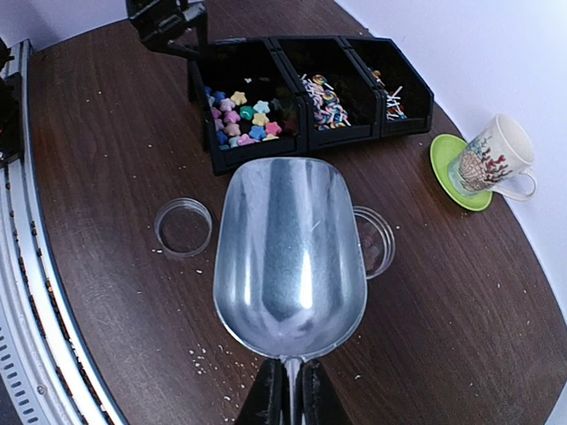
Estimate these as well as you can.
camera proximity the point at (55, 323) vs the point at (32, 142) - the point at (55, 323)
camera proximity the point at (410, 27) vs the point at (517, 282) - the point at (517, 282)
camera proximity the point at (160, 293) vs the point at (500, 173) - the point at (160, 293)
